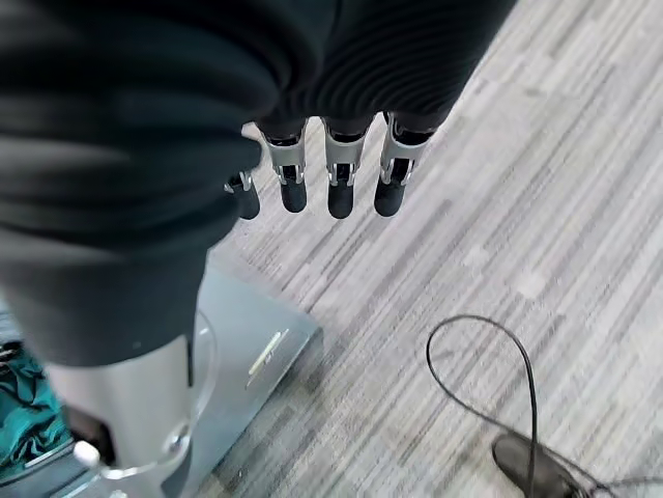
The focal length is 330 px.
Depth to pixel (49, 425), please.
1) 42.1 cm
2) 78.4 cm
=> 1
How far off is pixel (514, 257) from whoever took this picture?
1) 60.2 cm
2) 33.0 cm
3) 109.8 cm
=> 1
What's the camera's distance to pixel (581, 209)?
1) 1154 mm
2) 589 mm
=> 2
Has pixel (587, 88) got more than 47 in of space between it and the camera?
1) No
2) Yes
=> 1
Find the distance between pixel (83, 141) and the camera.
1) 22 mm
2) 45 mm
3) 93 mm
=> 2
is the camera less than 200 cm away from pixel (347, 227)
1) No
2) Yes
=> 2
